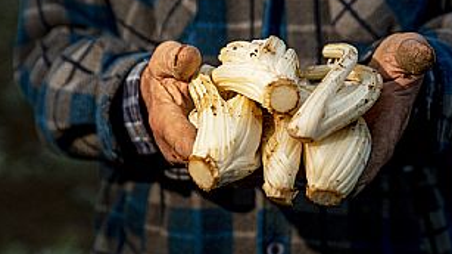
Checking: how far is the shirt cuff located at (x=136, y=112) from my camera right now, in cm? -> Roughly 131.5 cm.
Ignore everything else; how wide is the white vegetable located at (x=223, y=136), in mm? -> Roughly 52 mm.
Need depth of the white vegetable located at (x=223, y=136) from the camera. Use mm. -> Roughly 1215 mm.
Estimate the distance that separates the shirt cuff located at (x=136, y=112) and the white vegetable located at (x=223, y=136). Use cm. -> Roughly 12.9 cm.
